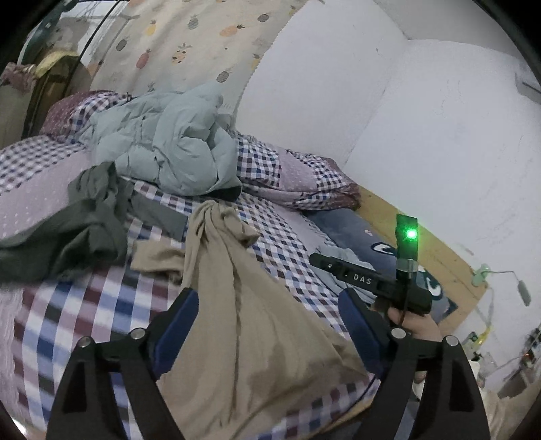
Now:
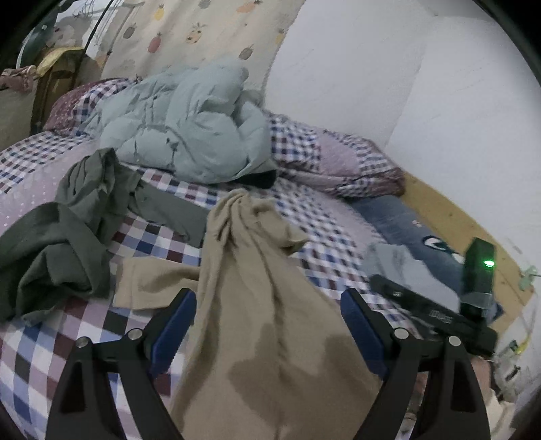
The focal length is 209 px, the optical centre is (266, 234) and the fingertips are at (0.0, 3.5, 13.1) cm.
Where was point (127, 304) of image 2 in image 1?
[140, 267]
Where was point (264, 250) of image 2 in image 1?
[227, 243]
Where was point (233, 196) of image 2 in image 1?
[206, 205]
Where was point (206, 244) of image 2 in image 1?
[188, 237]
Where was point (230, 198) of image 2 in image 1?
[204, 206]
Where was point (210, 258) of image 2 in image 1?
[192, 247]
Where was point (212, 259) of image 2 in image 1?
[192, 247]
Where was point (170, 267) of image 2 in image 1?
[168, 247]
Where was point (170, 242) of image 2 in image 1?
[160, 237]
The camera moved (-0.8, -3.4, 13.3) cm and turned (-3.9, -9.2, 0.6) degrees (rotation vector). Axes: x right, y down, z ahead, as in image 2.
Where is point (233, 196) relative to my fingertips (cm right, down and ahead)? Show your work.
Same point in image 1: (206, 205)
Lens distortion: small
Corrected for the turn = (206, 205) rotated by (3.9, 9.2, -0.6) degrees = (240, 192)
Shift in x = 240 − 233 = 7 px, too small to triangulate
Estimated depth ≈ 35.0 cm
Right of the camera ≈ -5.6 cm
Down from the camera ≈ -6.5 cm
From the fingertips = (right, down, depth) − fingertips = (-5.6, -6.5, 35.0) − (0.0, 3.5, 13.1) = (-5.6, -10.0, 21.9) cm
Would closing now pinch that exact spot? no
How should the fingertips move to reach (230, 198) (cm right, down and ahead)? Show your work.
Same point in image 1: (204, 206)
Lens distortion: small
Corrected for the turn = (204, 206) rotated by (3.9, 9.2, -0.6) degrees = (238, 193)
Shift in x = 238 − 230 = 8 px, too small to triangulate
Estimated depth ≈ 34.6 cm
Right of the camera ≈ -6.0 cm
Down from the camera ≈ -6.2 cm
From the fingertips = (right, down, depth) − fingertips = (-6.0, -6.2, 34.6) − (0.0, 3.5, 13.1) = (-6.0, -9.7, 21.5) cm
Would closing now pinch that exact spot? no
